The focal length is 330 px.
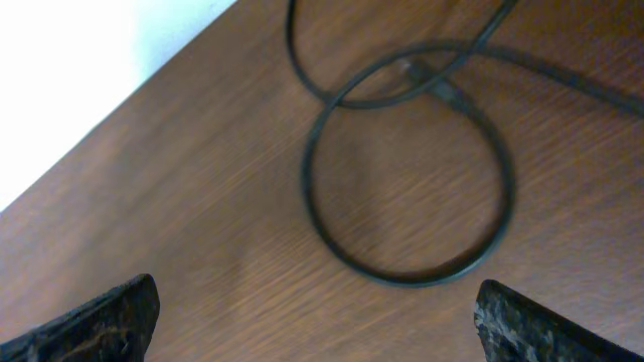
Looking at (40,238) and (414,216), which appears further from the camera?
(40,238)

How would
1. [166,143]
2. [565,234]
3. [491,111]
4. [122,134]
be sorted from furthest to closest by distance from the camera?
[122,134]
[166,143]
[491,111]
[565,234]

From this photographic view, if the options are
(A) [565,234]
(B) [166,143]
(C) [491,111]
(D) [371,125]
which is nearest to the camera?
(A) [565,234]

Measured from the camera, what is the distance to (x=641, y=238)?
0.156 metres

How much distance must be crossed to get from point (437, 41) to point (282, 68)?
4.46 inches

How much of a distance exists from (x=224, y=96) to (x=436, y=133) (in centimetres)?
16.9

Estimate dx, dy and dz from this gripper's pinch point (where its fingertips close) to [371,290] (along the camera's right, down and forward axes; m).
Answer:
(0.032, 0.032, 0.103)

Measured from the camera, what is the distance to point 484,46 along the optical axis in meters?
0.200

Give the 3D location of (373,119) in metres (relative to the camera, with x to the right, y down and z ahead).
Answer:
(0.036, -0.040, 0.218)

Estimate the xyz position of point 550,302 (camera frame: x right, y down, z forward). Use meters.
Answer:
(0.118, 0.062, 0.165)

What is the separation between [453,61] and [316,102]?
9.4 centimetres

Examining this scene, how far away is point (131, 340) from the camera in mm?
82

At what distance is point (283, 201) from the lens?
23.1 cm

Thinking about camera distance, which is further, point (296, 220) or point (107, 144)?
point (107, 144)

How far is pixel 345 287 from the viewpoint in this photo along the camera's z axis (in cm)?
20.4

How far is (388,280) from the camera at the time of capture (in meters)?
0.195

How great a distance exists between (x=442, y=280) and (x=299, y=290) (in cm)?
8.9

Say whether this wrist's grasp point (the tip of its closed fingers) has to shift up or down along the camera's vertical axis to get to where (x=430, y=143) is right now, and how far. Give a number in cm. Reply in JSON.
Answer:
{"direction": "up", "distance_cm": 5.7}

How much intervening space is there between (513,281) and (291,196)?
0.466ft

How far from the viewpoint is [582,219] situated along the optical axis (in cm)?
16.6

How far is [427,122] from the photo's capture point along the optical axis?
204 mm

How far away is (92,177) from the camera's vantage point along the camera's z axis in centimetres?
31.1

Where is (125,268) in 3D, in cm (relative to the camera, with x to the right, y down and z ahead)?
(-16.4, 7.6, 27.4)

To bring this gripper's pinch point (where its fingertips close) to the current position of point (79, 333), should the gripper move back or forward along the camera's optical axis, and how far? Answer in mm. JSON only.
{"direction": "back", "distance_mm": 29}

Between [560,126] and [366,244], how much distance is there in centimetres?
12.7

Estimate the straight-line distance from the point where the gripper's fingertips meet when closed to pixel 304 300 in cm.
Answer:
12.5

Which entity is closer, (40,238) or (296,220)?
(296,220)
